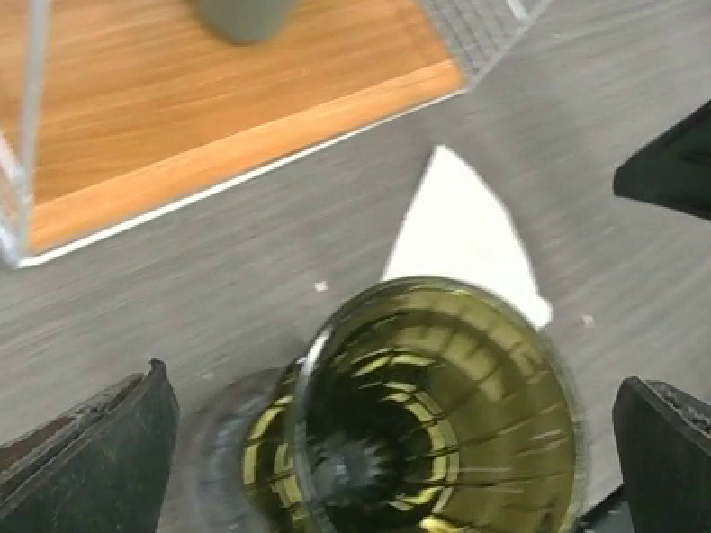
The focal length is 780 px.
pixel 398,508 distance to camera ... 29.7 cm
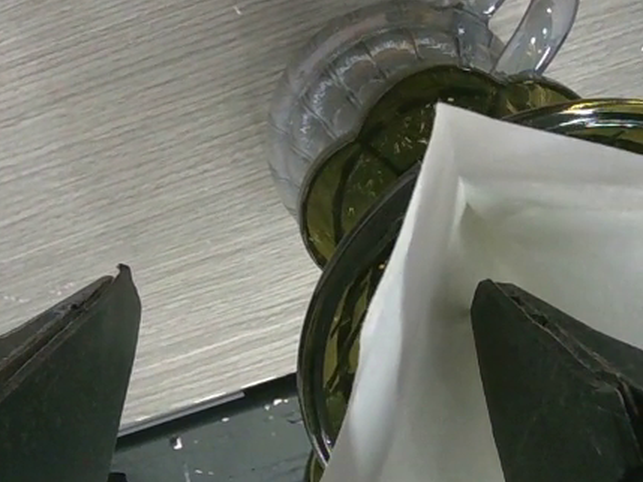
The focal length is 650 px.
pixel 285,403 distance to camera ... 33.9 cm
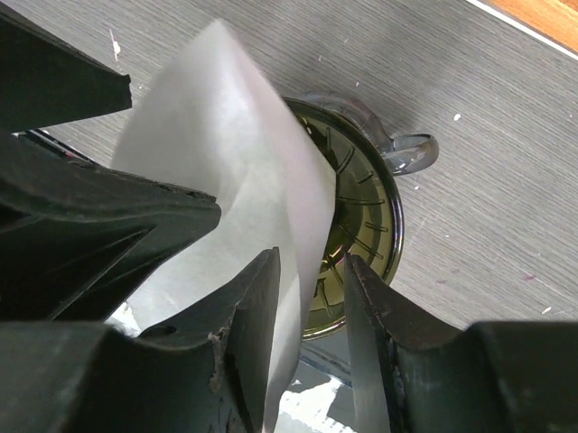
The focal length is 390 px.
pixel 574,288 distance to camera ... 31.1 cm
